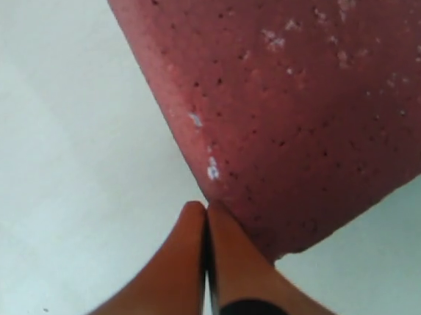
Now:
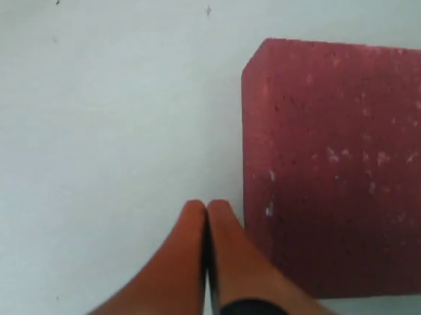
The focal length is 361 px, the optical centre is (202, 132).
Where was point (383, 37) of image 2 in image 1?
out of view
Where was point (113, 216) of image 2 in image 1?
out of view
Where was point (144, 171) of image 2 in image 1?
[14, 177]
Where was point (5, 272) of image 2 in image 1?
out of view
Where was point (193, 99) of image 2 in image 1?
[44, 81]
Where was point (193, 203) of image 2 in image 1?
on the gripper
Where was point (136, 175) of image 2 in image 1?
[6, 184]
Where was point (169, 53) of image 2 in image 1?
out of view
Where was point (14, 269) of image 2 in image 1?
out of view
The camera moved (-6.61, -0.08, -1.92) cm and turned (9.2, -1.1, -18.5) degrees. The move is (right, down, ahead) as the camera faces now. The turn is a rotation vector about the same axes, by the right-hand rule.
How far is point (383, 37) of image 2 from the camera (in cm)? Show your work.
Match in image 1: out of view, so can't triangulate
Depth ~ 24.8 cm
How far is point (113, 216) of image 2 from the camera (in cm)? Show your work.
Match in image 1: out of view, so can't triangulate
Depth ~ 19.3 cm
